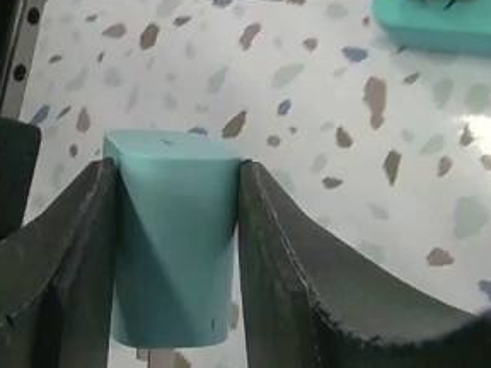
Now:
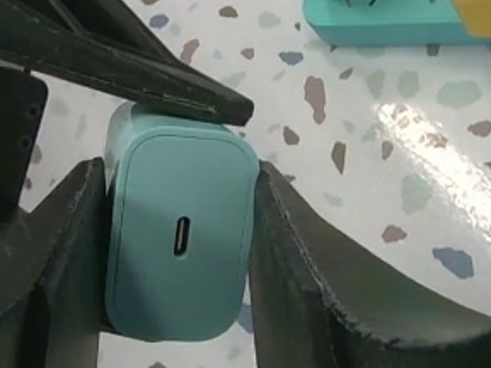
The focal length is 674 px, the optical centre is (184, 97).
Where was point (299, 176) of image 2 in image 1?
[346, 182]
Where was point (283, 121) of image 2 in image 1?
[338, 121]
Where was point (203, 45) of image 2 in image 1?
[265, 30]
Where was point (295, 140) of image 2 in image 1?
[348, 143]
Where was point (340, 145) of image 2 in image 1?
[394, 154]
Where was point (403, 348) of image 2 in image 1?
on the gripper
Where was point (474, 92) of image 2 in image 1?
out of view
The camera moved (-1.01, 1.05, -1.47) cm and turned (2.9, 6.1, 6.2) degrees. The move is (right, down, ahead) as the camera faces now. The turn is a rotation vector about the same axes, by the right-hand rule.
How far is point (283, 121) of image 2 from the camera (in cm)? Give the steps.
Same point in image 1: (338, 121)
Lens distortion: small
Corrected for the turn = (338, 121) rotated by (-2.9, -6.1, -6.2) degrees = (268, 142)
Parallax in y = 142 - 121 = 21 px
Pixels from centre = 142 - 97 = 45 px
Depth = (focal length × move down - pixels from centre × move ahead) / parallax = (674 × 1.05 - 45 × (-1.47)) / 21 = (707.7 - (-66.15)) / 21 = 773.85 / 21 = 36.9 cm
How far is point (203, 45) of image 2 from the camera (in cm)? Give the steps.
Same point in image 1: (265, 30)
Lens distortion: small
Corrected for the turn = (265, 30) rotated by (-2.9, -6.1, -6.2) degrees = (187, 60)
Parallax in x = 187 - 203 = -16 px
Pixels from centre = 187 - 184 = 3 px
Depth = (focal length × move right - pixels from centre × move ahead) / parallax = (674 × (-1.01) - 3 × (-1.47)) / (-16) = (-680.74 - (-4.41)) / (-16) = -676.33 / (-16) = 42.3 cm
